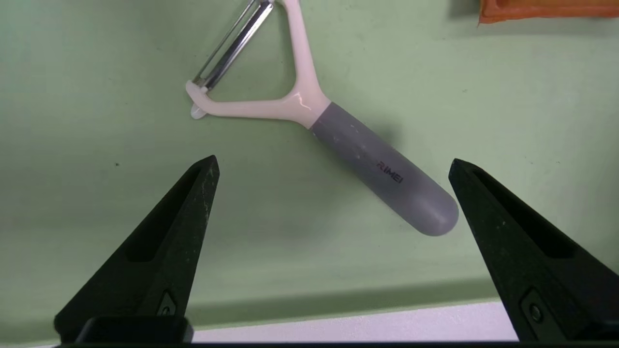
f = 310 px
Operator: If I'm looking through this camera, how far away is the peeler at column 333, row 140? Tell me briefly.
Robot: About 14.2 centimeters.
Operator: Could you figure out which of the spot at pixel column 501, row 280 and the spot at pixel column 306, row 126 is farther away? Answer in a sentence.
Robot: I'd go with the spot at pixel column 306, row 126.
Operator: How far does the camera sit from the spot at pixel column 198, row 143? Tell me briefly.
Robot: Depth: 15.4 centimeters.
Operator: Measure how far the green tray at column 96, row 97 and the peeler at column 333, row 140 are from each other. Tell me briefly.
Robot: About 11.5 centimeters, straight-line.
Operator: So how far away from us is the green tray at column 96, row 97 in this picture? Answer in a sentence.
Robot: I'd estimate 14.7 centimeters.
